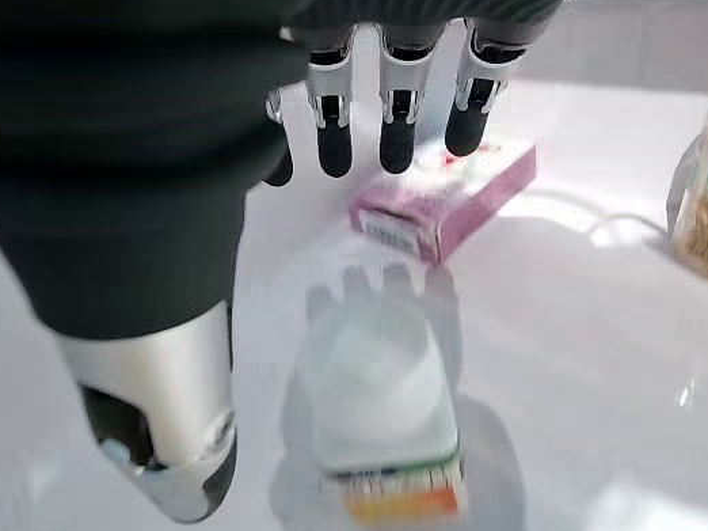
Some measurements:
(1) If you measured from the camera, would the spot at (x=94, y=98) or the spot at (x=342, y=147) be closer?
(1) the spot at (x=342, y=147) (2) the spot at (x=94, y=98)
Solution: (2) the spot at (x=94, y=98)
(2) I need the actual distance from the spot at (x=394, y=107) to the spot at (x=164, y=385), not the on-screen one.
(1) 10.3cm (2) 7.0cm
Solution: (1) 10.3cm
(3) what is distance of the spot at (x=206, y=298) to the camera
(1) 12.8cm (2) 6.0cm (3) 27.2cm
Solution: (2) 6.0cm
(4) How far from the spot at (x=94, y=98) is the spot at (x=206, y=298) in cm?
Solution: 2.8cm
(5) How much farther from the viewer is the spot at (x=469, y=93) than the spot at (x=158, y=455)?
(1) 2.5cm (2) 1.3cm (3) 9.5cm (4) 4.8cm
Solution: (4) 4.8cm
